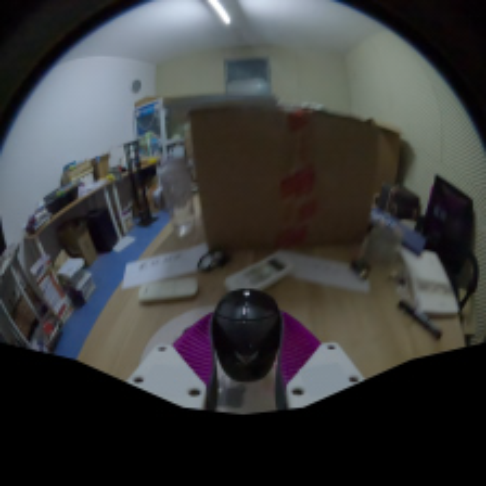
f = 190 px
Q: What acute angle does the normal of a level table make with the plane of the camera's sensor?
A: around 33°
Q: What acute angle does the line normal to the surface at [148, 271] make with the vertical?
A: around 0°
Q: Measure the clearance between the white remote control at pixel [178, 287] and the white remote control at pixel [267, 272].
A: around 6 centimeters
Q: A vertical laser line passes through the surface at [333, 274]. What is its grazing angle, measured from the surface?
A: around 89°
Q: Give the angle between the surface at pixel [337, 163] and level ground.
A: around 90°
